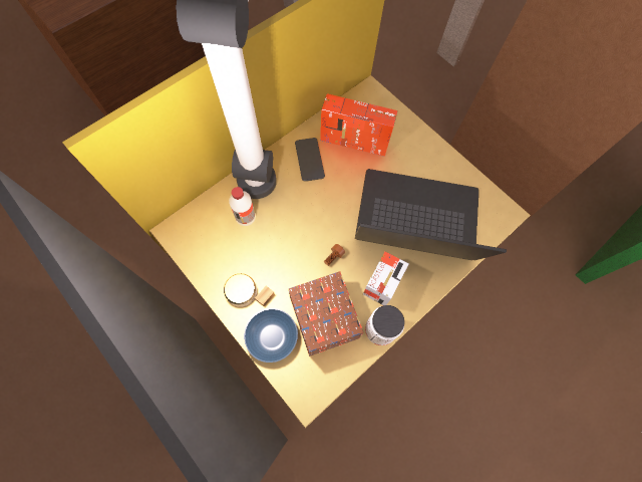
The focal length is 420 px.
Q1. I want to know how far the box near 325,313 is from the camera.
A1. Approximately 1031 millimeters.

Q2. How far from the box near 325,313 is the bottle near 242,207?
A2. That's roughly 354 millimeters.

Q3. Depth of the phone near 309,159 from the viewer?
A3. Close to 1293 millimeters.

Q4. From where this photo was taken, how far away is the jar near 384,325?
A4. About 994 millimeters.

